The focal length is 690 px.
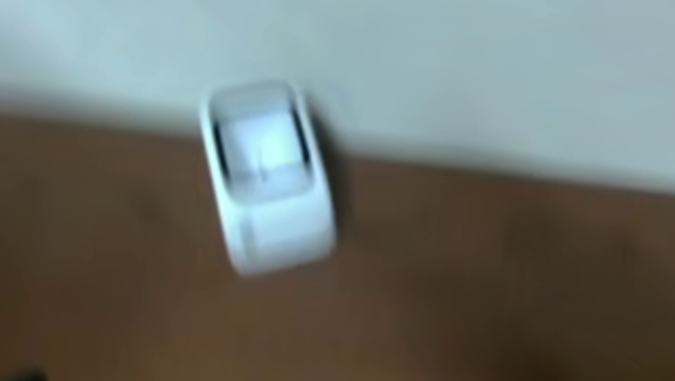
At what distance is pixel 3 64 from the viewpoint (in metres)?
0.683

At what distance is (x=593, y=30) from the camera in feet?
1.703

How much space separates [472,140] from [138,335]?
1.085ft

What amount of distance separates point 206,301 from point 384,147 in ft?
0.733

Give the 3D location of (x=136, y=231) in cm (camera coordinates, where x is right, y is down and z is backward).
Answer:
(-16.9, 3.5, -60.0)

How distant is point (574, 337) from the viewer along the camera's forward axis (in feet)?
1.741

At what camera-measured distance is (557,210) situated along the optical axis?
0.613 meters

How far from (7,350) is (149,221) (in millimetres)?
145

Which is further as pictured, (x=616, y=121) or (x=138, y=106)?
(x=138, y=106)

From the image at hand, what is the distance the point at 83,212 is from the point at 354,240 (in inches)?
9.28

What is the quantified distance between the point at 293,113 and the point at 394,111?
104mm

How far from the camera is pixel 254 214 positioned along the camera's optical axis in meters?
0.527

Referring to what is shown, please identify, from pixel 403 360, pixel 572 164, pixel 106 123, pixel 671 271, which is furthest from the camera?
pixel 106 123

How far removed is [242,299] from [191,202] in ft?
0.373

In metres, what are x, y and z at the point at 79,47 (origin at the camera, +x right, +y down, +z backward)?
(-0.235, -0.131, -0.644)

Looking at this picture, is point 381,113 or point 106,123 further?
point 106,123

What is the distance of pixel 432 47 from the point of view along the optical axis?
0.561 metres

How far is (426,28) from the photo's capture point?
21.62 inches

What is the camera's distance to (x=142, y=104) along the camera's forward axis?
2.250ft

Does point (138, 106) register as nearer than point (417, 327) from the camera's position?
No

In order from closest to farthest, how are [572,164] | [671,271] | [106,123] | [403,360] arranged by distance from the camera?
[403,360] < [671,271] < [572,164] < [106,123]

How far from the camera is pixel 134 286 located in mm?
564

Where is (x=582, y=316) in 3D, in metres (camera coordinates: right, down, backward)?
(0.198, 0.101, -0.542)
